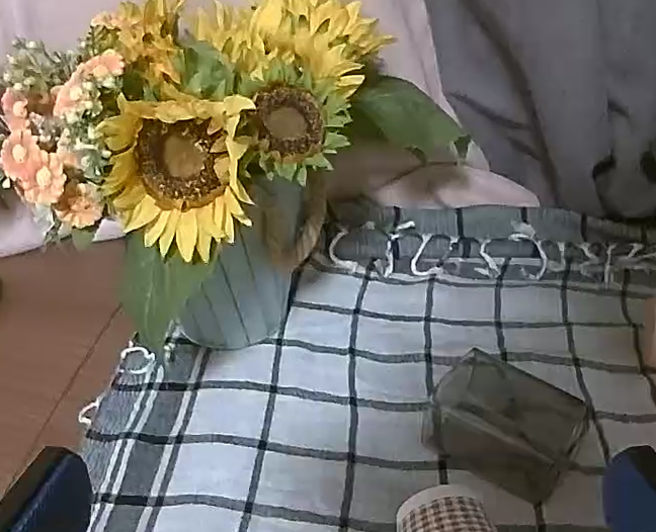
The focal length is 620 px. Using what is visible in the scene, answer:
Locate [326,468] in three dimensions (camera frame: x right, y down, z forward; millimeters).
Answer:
(-1, 134, 397)

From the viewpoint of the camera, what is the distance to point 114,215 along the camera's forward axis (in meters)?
0.346

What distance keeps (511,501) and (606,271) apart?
0.902 feet

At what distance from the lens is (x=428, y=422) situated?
0.429 meters

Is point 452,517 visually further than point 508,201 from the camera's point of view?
No

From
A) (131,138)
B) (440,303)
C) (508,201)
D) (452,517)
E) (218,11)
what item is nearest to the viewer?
(452,517)

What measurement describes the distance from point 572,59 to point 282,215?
10.71 inches

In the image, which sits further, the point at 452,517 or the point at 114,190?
the point at 114,190

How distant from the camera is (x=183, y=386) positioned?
46.5cm

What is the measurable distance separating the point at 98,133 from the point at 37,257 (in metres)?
0.388

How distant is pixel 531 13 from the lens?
454 mm

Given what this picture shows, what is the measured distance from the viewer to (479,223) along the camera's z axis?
0.584 meters

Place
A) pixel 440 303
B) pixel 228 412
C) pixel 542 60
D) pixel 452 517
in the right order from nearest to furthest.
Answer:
1. pixel 452 517
2. pixel 228 412
3. pixel 542 60
4. pixel 440 303

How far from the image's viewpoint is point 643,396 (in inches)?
17.00

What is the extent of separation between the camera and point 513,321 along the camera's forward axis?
51.8 cm

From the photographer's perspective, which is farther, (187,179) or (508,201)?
(508,201)

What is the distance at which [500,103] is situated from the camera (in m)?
0.577

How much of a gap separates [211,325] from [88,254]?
238 mm

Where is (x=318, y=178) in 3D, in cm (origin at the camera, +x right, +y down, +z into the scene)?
(-0.7, -6.6, 46.5)

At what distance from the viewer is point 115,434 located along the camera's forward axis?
42.4cm

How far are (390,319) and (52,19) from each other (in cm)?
40.0

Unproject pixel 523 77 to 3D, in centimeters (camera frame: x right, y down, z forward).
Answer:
(17.1, -16.6, 51.0)

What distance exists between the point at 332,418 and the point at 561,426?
165 mm
